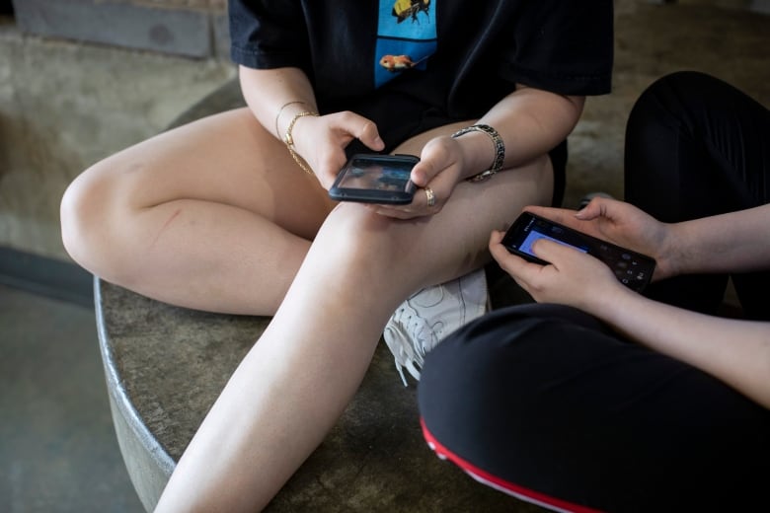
Q1. I'd like to know the distance between the smartphone at x=581, y=242 and the white sneaker at x=433, y=319. (Unit: cm) Tell me briefly.
A1. Best guess: 18 cm.

Q2. Before I go further, how long is the smartphone at x=581, y=242? (Unit: cm) Answer in a sentence.
A2. My estimate is 15 cm.

Q3. How far back from the lens is the chain-link bracelet at x=291, y=141? (Unit: cm) Tell me briefly.
A3. 133 cm from the camera.

